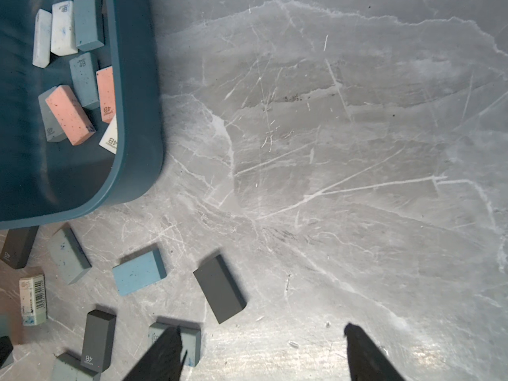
Which is nearer the gripper, the light blue eraser @ (x=141, y=271) or the dark grey eraser @ (x=101, y=321)? -> closer: the light blue eraser
